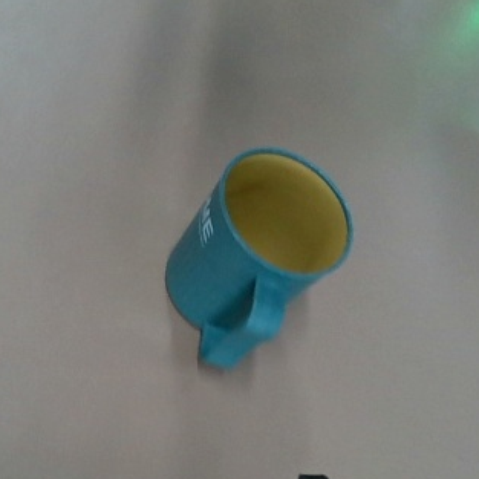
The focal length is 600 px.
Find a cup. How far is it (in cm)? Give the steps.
Position in the image: (271, 230)
Edges: (186, 320), (323, 172)
Size in the image = sqrt((323 - 186)**2 + (320 - 172)**2) = 202 px
Physical size ~ 11.9 cm
Depth = focal length * physical size / size in the image = 600 * 11.9 / 202 = 35.3 cm
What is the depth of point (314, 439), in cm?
36.2
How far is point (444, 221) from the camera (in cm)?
50.6
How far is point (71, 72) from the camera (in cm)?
44.2
